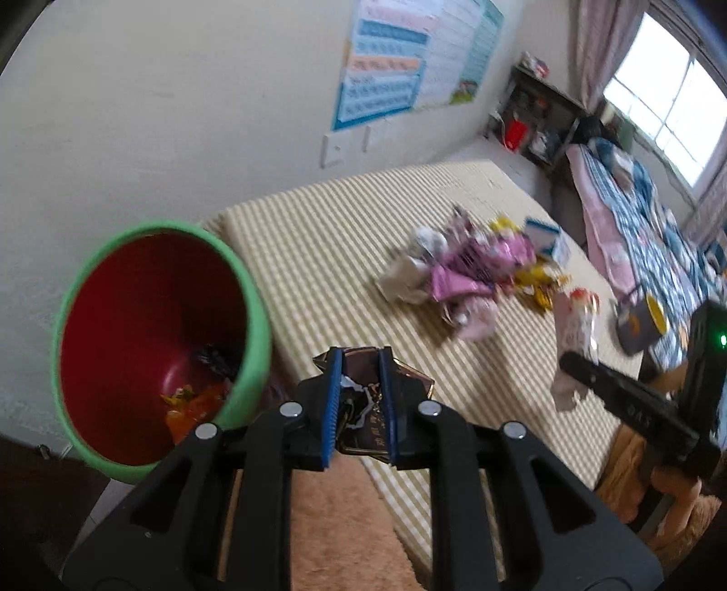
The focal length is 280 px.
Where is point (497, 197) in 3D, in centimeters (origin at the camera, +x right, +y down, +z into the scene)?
(25.2, -16.6, 45.8)

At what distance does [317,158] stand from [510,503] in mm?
691

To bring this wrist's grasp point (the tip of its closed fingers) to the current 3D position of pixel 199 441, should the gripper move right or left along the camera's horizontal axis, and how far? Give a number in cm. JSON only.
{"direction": "left", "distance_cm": 4.5}

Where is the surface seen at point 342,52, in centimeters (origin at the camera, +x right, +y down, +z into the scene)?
(-3.8, -47.6, 42.1)

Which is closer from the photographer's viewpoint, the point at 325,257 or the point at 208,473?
the point at 208,473

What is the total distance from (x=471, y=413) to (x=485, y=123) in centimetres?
233.7

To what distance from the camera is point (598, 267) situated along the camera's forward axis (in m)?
0.522

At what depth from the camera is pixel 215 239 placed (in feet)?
0.779

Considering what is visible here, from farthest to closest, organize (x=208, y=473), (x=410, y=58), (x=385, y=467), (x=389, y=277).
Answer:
(x=410, y=58)
(x=389, y=277)
(x=385, y=467)
(x=208, y=473)

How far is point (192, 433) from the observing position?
2.49 inches

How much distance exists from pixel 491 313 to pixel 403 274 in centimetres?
9.8

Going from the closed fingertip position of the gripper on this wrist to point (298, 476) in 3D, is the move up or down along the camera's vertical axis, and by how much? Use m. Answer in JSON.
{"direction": "down", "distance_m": 0.082}

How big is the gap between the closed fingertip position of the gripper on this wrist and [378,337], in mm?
121

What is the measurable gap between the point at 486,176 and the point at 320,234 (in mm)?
388

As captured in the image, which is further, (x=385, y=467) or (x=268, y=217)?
(x=268, y=217)

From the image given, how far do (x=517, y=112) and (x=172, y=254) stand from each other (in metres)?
2.642

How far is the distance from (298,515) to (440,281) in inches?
8.11

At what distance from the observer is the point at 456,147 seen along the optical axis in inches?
61.91

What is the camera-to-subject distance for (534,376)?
0.259 metres

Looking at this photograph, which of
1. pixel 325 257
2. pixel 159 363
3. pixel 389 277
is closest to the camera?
pixel 389 277

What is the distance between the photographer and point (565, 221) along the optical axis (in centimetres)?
125.0

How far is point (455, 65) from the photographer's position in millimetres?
815

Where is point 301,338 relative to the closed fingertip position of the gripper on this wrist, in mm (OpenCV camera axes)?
(-51, 9, 103)

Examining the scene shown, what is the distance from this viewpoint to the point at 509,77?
1.562 meters

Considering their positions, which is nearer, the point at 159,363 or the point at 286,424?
the point at 286,424

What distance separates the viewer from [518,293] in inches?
12.79

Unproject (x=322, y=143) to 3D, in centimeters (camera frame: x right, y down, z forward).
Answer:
(-9.1, -33.7, 59.7)
